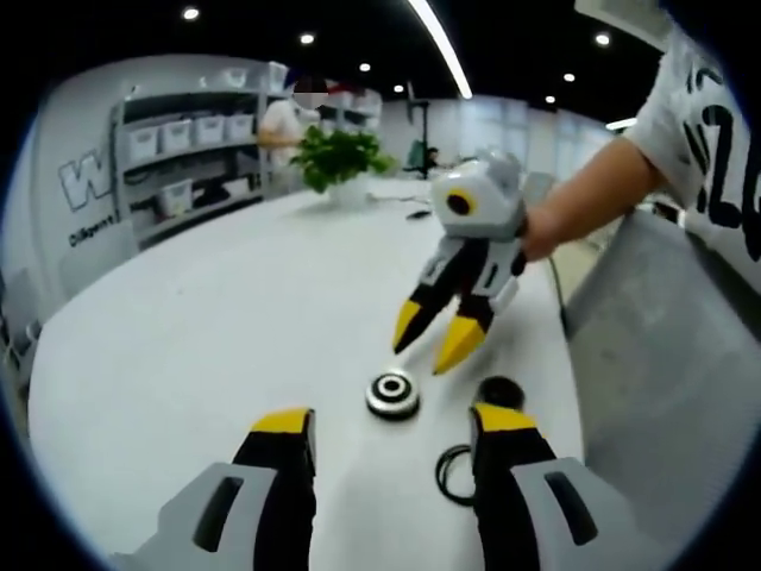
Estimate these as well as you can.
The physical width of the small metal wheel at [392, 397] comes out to 4.0 centimetres.
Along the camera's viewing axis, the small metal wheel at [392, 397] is 17.4 centimetres out.
